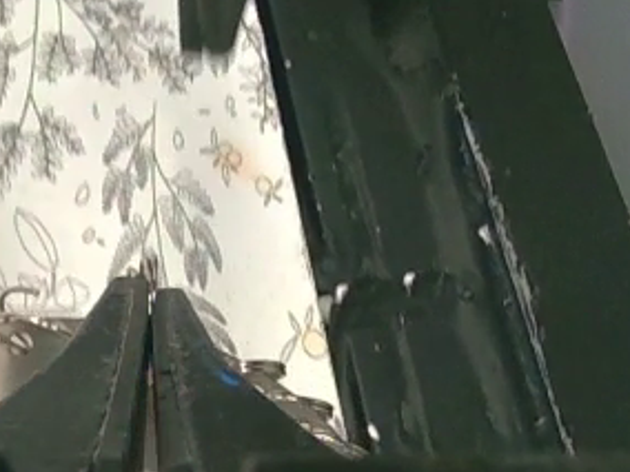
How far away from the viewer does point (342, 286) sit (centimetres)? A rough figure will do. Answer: Around 28 centimetres
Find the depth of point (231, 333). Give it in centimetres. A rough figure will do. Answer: Around 25 centimetres
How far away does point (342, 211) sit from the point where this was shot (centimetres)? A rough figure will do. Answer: Around 29 centimetres
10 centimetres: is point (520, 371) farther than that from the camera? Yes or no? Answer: Yes
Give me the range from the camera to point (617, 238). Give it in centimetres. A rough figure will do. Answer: Around 32 centimetres
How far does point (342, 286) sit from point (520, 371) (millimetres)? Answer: Around 62 millimetres
